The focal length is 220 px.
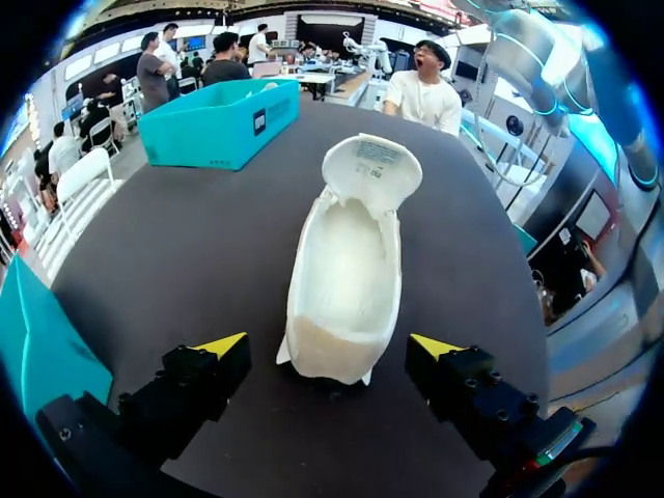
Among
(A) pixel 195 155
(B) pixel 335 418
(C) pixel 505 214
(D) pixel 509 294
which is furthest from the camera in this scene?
(C) pixel 505 214

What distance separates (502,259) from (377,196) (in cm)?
33.2

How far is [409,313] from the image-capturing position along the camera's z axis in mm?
247

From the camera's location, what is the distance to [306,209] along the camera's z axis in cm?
33.6

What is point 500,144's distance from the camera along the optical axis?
8.947ft

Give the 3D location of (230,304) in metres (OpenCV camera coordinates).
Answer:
(-0.112, 0.057, 0.227)

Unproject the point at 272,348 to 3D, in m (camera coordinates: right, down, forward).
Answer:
(-0.059, 0.096, 0.206)

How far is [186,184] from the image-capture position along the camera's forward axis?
350mm

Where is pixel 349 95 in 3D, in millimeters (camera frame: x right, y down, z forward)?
(221, -1817, 2039)

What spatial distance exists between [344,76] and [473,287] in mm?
3763

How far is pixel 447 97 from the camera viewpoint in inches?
32.62

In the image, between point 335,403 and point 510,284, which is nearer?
point 335,403

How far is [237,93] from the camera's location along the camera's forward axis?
0.546 meters

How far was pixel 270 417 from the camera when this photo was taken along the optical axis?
6.35 inches

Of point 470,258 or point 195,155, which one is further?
point 195,155

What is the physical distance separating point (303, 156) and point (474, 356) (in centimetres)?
46.7

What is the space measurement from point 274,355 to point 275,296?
0.068m

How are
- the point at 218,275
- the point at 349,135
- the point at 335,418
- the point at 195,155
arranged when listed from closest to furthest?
the point at 335,418, the point at 218,275, the point at 195,155, the point at 349,135

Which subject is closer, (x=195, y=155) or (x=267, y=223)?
(x=267, y=223)

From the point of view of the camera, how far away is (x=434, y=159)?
0.535 m

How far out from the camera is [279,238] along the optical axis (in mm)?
294

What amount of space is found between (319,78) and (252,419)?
2.308 metres

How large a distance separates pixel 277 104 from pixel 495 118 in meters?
4.994
